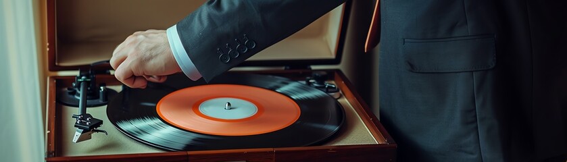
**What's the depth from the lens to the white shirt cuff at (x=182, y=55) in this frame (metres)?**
Approx. 1.213 metres.

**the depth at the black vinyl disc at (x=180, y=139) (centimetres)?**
Approx. 120.5 centimetres.

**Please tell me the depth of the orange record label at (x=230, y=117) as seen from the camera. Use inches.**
Approx. 51.6 inches.

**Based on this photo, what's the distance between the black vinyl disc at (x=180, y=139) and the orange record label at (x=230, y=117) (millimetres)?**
Approx. 123 millimetres.

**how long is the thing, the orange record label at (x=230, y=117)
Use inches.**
Approx. 8.0 inches.

